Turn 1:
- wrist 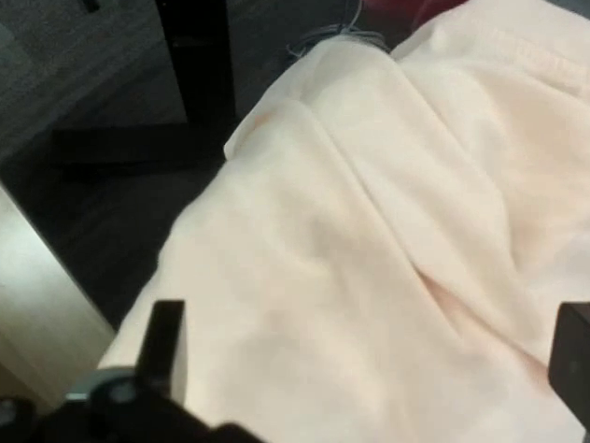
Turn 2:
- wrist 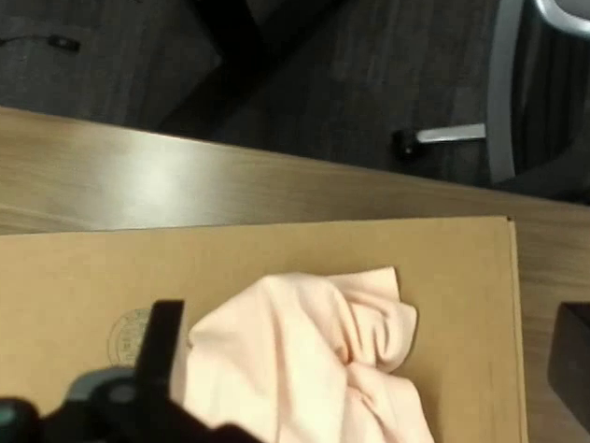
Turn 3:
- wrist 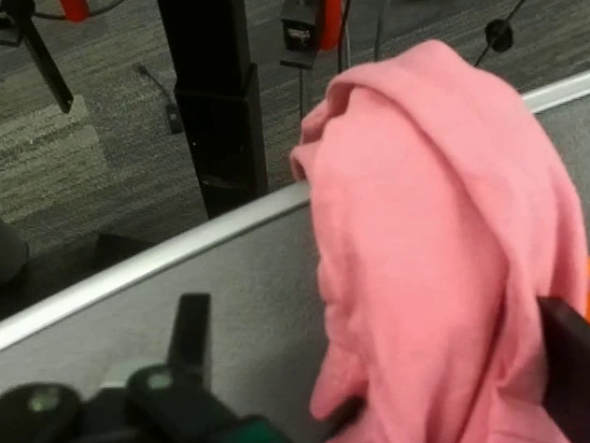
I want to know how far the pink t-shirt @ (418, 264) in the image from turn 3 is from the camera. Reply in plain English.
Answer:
In camera coordinates, the pink t-shirt @ (418, 264) in the image from turn 3 has a depth of 150 mm.
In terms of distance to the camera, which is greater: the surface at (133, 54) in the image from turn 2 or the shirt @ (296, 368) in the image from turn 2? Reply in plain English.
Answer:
Measured from the camera, the farther of the surface at (133, 54) in the image from turn 2 and the shirt @ (296, 368) in the image from turn 2 is the surface at (133, 54) in the image from turn 2.
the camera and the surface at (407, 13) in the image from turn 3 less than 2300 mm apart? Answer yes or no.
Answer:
yes
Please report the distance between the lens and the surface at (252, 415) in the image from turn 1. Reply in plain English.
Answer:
The surface at (252, 415) in the image from turn 1 is at a depth of 182 mm.
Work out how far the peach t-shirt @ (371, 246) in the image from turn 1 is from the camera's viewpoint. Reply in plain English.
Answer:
Looking through the camera, the peach t-shirt @ (371, 246) in the image from turn 1 is about 178 mm away.
